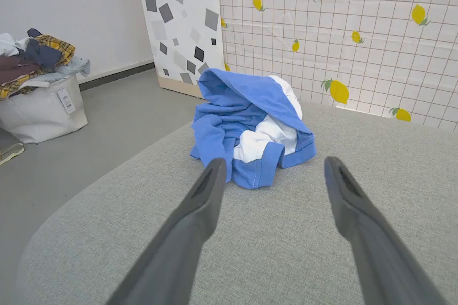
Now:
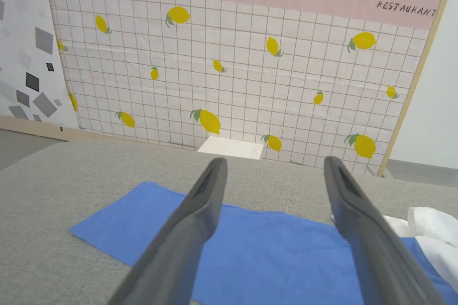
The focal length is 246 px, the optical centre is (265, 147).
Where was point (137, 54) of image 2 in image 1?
[283, 29]
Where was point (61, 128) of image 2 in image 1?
hidden
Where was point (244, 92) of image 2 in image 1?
[379, 63]
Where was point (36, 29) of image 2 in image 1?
[207, 10]
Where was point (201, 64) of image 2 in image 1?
[339, 36]
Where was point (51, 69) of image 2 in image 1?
[215, 43]
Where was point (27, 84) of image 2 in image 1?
[195, 55]
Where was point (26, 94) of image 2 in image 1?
[194, 64]
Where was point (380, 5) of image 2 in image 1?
out of view
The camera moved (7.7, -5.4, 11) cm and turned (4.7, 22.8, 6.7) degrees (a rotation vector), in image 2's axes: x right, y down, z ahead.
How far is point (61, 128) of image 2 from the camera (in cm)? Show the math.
In image 1: hidden, so can't triangulate
Estimated depth: about 105.3 cm
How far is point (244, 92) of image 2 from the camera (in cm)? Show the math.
In image 1: (379, 63)
Lens distortion: small
With the camera's turn undone = (379, 63) rotated by (-4.7, -22.8, -6.7) degrees = (265, 85)
Parallax in x = 265 - 244 = 21 px
Pixels from centre = 265 - 265 = 0 px
Depth = (focal length * move right - pixels from centre * move ahead) / parallax = (246 * 7.7 - 0 * 11) / 21 = (1894.2 - 0) / 21 = 1894.2 / 21 = 90.2 cm
